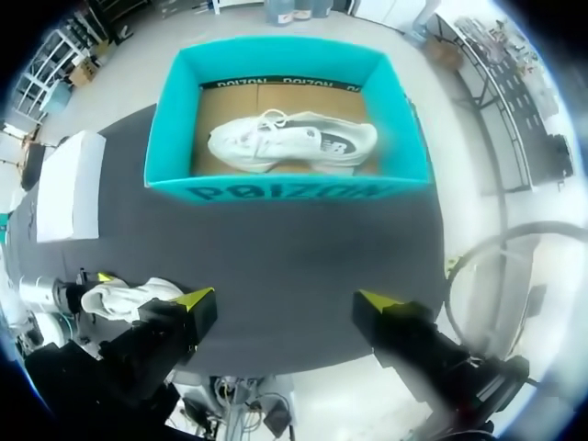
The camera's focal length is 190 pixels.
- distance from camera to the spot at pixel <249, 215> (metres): 0.363
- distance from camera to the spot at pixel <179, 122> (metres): 0.278
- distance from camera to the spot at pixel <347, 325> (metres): 0.366
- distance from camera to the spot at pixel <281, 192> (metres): 0.296
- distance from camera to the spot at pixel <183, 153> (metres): 0.309
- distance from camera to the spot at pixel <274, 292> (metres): 0.360
